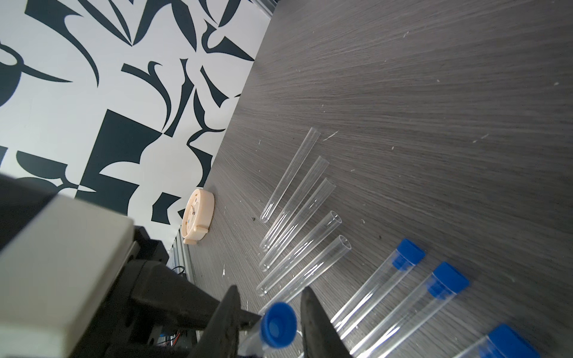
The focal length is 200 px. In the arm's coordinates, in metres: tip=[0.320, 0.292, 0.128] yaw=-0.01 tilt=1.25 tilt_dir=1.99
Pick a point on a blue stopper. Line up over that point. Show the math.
Blue stopper: at (410, 256)
Spot straight below the gripper: (277, 294)
Error right in the image ≈ 0.027 m
Error up in the image ≈ 0.028 m
Image right, in the arm's axes = (cos(yaw), sin(yaw)) = (cos(-0.01), sin(-0.01)) = (1.000, -0.010)
Image up, in the arm's axes = (-sin(yaw), cos(yaw)) = (0.010, 1.000)
Move = error right × image right + error up × image up = 0.027 × (1.000, -0.010) + 0.028 × (0.010, 1.000) = (0.027, 0.028) m
Target = tip + move = (0.320, 0.292) + (0.027, 0.028) = (0.347, 0.320) m
Distance to move = √(0.027² + 0.028²) = 0.039 m
Lined up already (within 0.02 m)? 0.039 ≥ 0.02, so no
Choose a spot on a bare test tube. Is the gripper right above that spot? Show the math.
Bare test tube: at (313, 134)
Spot straight below the gripper: (277, 294)
Error right in the image ≈ -0.048 m, ignoring height (the point only appears right of the landing spot because of the viewpoint)
Error up in the image ≈ 0.202 m
Image right, in the arm's axes = (cos(yaw), sin(yaw)) = (cos(-0.01), sin(-0.01)) = (1.000, -0.010)
Image up, in the arm's axes = (-sin(yaw), cos(yaw)) = (0.010, 1.000)
Move = error right × image right + error up × image up = -0.048 × (1.000, -0.010) + 0.202 × (0.010, 1.000) = (-0.046, 0.202) m
Target = tip + move = (0.320, 0.292) + (-0.046, 0.202) = (0.274, 0.494) m
Distance to move = √((-0.046)² + 0.202²) = 0.207 m
Lined up (within 0.02 m)? 0.207 ≥ 0.02, so no
